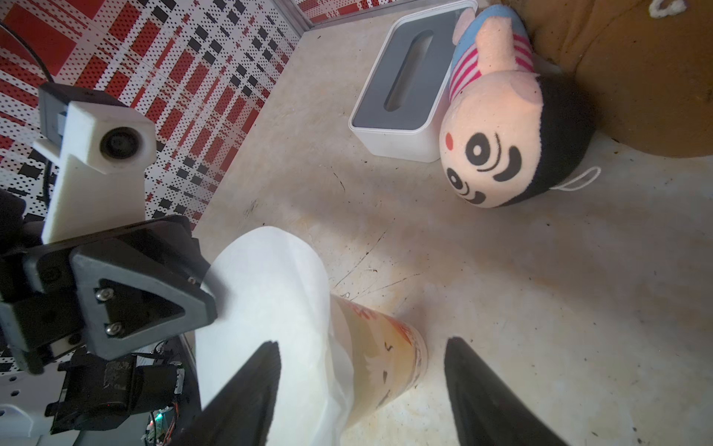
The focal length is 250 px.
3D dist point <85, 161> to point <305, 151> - 365 mm
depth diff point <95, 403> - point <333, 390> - 216 mm
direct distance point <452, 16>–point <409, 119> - 145 mm
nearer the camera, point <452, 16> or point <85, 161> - Point <85, 161>
